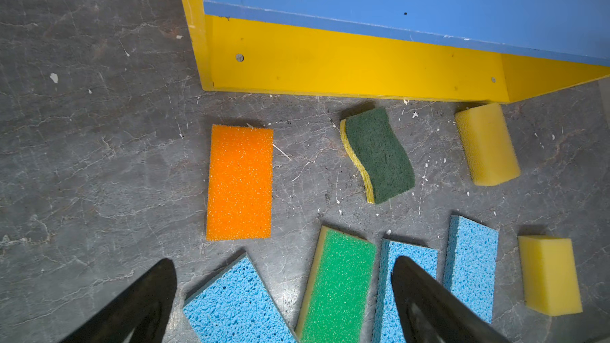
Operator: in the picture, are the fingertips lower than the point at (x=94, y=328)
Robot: No.
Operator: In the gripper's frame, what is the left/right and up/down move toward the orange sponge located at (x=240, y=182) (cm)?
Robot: The gripper should go 4.8 cm left and 5.8 cm down.
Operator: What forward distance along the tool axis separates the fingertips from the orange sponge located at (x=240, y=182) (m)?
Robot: 0.142 m from the fingertips.
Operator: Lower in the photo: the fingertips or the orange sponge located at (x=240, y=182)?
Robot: In the photo, the fingertips appear lower than the orange sponge located at (x=240, y=182).
